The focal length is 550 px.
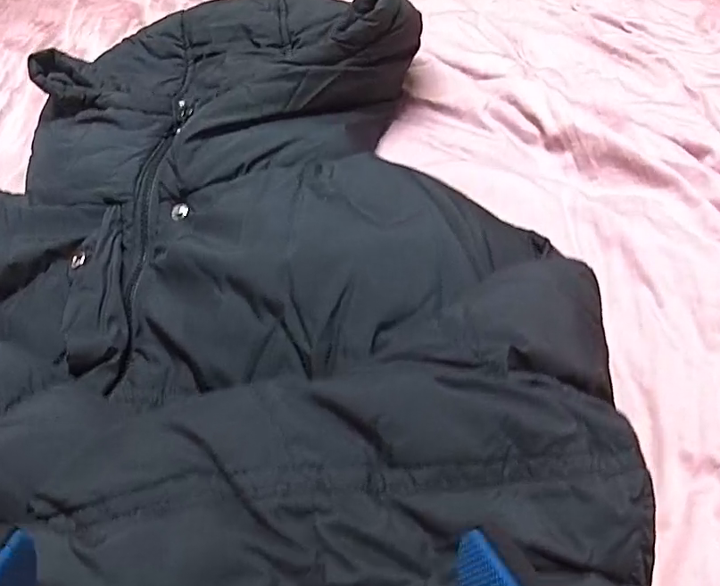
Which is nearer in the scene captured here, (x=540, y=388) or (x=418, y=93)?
(x=540, y=388)

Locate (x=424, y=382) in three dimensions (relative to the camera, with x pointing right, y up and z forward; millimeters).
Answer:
(25, -34, 209)

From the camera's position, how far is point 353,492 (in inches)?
7.39

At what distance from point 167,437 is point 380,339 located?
9.9cm

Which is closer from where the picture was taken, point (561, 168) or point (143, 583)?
point (143, 583)

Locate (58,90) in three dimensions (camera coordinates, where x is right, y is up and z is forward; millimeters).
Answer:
(-229, 171, 370)

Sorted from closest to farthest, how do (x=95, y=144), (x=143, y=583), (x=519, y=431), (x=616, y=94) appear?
(x=143, y=583) < (x=519, y=431) < (x=95, y=144) < (x=616, y=94)

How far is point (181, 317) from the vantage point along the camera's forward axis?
0.895ft

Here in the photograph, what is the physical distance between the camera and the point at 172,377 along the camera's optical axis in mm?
265

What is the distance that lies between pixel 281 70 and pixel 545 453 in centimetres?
27.1

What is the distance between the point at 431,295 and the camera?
24.8cm

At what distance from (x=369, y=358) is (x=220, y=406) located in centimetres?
6.5

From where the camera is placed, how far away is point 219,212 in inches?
11.59

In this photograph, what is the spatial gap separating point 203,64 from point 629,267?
0.371 meters

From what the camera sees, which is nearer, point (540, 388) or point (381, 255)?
point (540, 388)

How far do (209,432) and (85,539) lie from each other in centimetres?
6.5

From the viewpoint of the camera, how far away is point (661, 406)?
261mm

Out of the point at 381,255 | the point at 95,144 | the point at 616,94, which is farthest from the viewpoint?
the point at 616,94

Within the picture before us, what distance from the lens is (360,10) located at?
0.347m

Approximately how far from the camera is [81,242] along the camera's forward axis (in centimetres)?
31.2

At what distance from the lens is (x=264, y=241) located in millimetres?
270

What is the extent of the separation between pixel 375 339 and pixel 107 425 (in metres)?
0.126

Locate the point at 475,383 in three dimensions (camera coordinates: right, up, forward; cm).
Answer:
(4.6, -3.4, 20.9)
